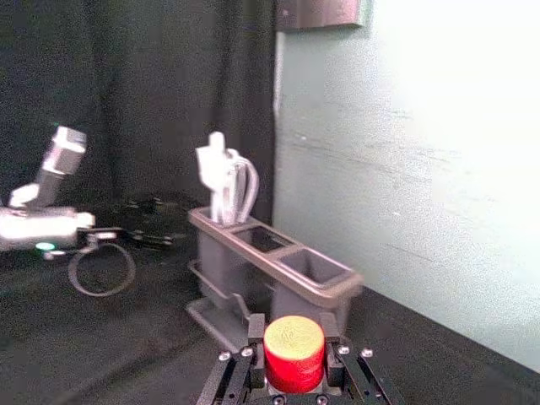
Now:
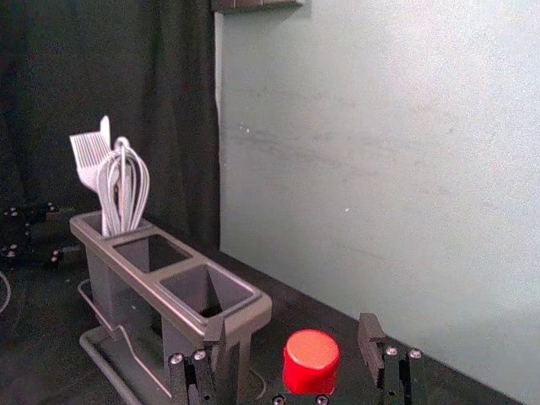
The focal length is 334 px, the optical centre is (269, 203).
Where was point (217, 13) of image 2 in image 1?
[279, 33]
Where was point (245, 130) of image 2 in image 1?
[301, 137]
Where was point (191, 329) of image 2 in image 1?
[310, 292]
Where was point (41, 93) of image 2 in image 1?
[131, 105]
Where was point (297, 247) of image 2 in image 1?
[346, 246]
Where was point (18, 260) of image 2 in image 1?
[142, 242]
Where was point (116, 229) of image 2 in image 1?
[227, 220]
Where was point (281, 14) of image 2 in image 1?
[340, 34]
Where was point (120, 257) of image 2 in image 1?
[241, 241]
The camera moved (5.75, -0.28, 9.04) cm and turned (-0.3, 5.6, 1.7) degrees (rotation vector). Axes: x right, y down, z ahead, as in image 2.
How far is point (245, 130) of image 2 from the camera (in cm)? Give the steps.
In image 1: (301, 137)
Lens distortion: small
Without the rotation = (301, 137) rotated by (0.3, -5.6, -1.7) degrees = (266, 135)
Parallax in x = 266 - 245 = 21 px
Pixels from centre = 266 - 269 = -3 px
Depth = (focal length * move right - pixels from centre * move ahead) / parallax = (334 * 5.75 - (-3) * 9.04) / 21 = (1920.5 - (-27.12)) / 21 = 1947.62 / 21 = 92.7 cm
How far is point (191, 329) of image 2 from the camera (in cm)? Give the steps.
In image 1: (310, 292)
Lens distortion: small
Without the rotation = (310, 292) rotated by (0.3, -5.6, -1.7) degrees = (280, 289)
Parallax in x = 280 - 191 = 89 px
Pixels from centre = 280 - 269 = 11 px
Depth = (focal length * move right - pixels from centre * move ahead) / parallax = (334 * 5.75 - 11 * 9.04) / 89 = (1920.5 - 99.44) / 89 = 1821.06 / 89 = 20.5 cm
